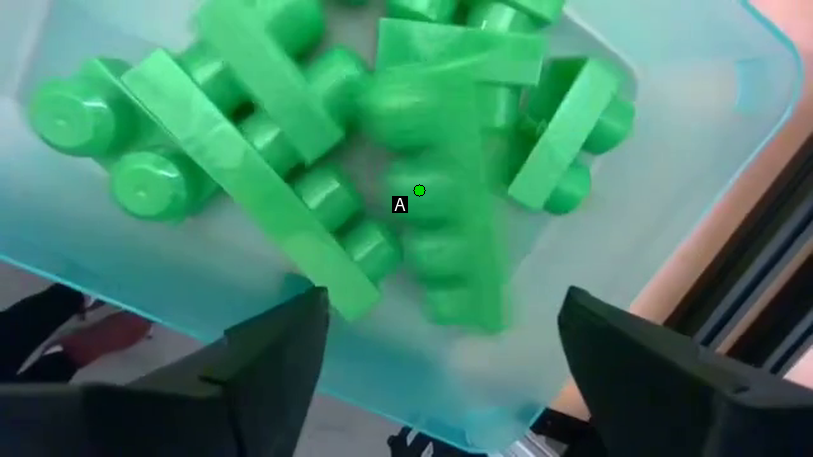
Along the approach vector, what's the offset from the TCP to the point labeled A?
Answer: 4.2 centimeters
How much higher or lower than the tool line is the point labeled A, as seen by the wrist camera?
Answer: up by 1.8 centimeters
